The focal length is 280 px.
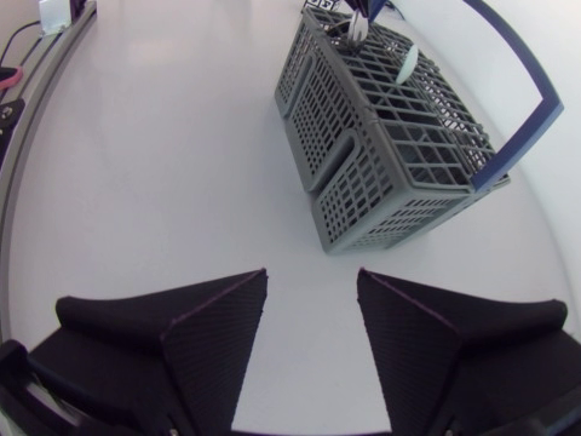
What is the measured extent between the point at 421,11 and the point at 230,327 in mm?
1023

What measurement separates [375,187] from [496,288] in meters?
0.279

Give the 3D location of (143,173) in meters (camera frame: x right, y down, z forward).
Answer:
(-0.134, -0.038, 0.222)

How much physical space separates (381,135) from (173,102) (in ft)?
0.759

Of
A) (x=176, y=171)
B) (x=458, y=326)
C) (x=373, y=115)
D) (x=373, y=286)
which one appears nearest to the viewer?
(x=458, y=326)

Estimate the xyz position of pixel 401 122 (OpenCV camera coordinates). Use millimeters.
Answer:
(70, -60, 158)

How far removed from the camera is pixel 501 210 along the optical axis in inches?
14.55

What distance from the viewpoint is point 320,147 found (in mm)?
223

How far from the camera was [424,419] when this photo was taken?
0.174ft

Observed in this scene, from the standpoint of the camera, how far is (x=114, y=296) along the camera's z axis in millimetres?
172

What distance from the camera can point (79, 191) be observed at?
0.635 ft

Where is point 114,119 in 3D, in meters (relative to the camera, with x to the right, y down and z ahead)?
(-0.189, -0.100, 0.235)

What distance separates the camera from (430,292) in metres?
0.073

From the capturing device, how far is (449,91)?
8.91 inches

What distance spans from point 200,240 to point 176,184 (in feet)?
0.185

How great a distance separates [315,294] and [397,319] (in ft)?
0.483

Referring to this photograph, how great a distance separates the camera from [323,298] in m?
0.222

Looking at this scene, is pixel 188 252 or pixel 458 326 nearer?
pixel 458 326

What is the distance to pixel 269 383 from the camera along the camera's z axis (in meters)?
0.179

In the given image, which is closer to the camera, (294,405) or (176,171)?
(294,405)

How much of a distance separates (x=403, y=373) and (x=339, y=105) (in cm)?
17.8

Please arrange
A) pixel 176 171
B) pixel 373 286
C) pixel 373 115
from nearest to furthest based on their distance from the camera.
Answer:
pixel 373 286, pixel 373 115, pixel 176 171

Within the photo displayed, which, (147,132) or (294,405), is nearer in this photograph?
(294,405)
